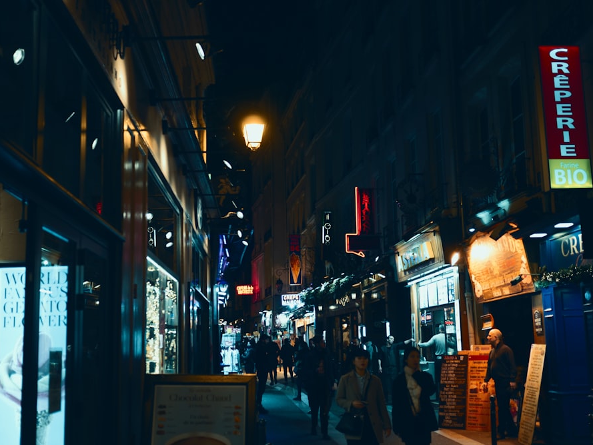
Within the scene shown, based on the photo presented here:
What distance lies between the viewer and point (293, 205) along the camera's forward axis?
1933 inches

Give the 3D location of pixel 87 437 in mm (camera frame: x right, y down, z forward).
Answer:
(-2096, 2156, 7502)

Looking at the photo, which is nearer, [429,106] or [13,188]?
[13,188]

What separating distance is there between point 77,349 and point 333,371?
10.0 metres

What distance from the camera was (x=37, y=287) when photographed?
5.64 metres

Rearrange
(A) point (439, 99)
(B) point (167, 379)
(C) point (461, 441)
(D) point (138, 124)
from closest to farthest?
(B) point (167, 379)
(D) point (138, 124)
(C) point (461, 441)
(A) point (439, 99)

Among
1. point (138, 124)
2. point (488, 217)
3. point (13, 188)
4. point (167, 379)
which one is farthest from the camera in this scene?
point (488, 217)

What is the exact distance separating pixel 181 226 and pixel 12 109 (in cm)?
1047

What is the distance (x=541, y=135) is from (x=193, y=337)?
34.2 ft

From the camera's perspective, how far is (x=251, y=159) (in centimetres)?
7202

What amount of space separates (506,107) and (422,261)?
5335mm

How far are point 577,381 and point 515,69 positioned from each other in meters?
6.45

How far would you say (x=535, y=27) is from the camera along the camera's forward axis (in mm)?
13882

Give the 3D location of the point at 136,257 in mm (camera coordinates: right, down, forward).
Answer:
(-2063, 456, 9667)

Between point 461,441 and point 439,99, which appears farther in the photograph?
point 439,99

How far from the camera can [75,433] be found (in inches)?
275

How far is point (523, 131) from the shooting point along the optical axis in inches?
593

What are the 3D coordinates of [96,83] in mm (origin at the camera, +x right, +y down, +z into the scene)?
(-2118, -1476, 7936)

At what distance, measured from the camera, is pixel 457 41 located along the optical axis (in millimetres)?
18260

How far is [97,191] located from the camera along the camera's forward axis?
26.8 ft

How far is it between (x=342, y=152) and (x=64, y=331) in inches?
1045

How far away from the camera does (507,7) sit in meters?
15.2

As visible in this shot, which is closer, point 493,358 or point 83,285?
point 83,285
